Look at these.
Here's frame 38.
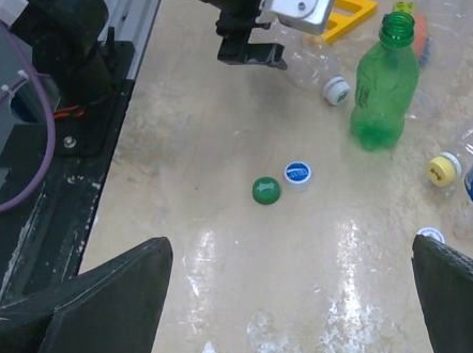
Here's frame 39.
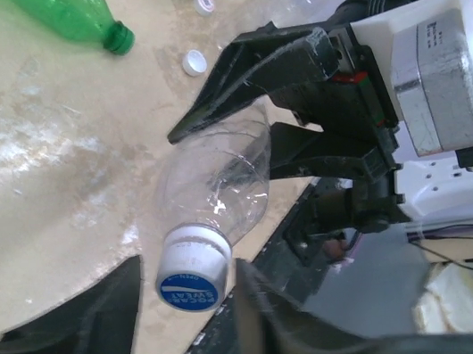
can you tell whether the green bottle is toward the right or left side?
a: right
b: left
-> b: left
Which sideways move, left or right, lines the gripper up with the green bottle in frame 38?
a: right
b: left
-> a: right
